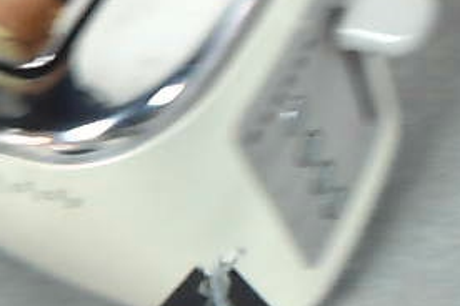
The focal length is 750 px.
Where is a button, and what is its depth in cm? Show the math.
Pixel: (390, 15)
Opposite edges: (346, 10), (432, 28)
Span in pixels = √((432 − 346)² + (28 − 10)²) = 88 px
Actual span ≈ 3.0 cm
Depth = focal length × actual span / span in pixels = 750 × 3.0 / 88 = 25.6 cm
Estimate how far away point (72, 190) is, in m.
0.23
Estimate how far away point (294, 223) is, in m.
0.28
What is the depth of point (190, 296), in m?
0.11
